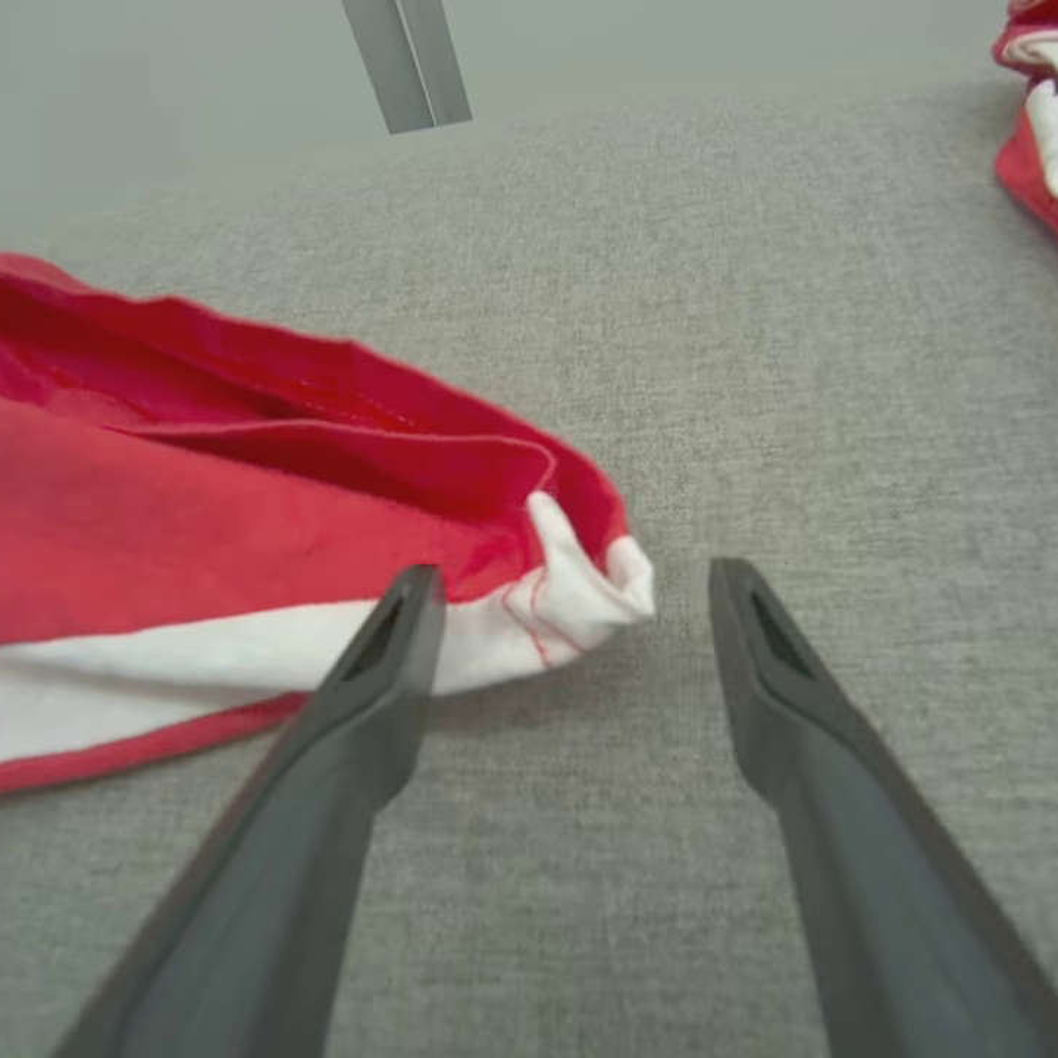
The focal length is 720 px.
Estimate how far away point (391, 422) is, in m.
0.122
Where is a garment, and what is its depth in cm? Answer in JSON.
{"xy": [30, 509], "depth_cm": 12.1}
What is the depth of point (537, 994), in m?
0.094
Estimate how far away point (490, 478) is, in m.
0.112
